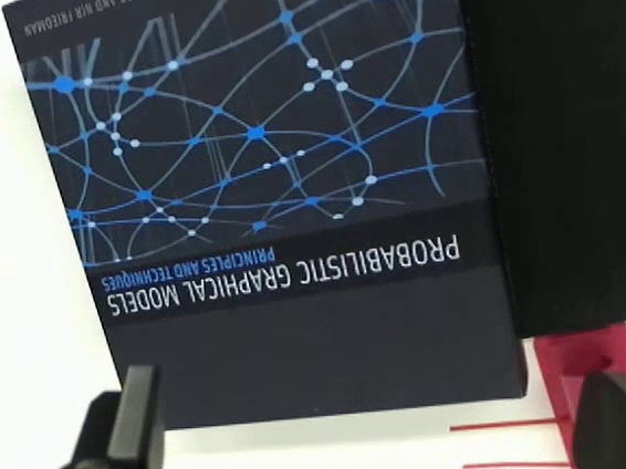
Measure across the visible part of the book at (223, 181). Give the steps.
Real span ≈ 21.6 cm
Endpoints: (59, 211), (480, 135)
Apparent span = √((480 - 59)² + (211 - 135)²) = 428 px
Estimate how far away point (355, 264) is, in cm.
35.8
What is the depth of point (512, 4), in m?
0.347
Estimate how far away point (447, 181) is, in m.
0.331
